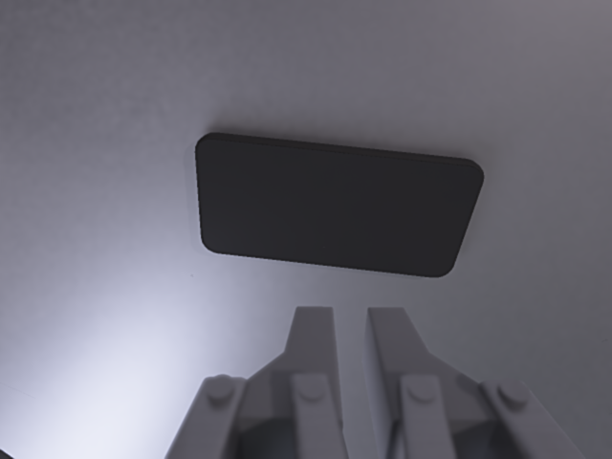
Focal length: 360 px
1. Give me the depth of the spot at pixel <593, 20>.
15.3cm.
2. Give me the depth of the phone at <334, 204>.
19.5cm.
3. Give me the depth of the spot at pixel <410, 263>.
21.0cm.
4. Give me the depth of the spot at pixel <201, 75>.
17.6cm.
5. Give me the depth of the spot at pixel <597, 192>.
18.9cm.
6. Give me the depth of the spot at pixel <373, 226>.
20.0cm.
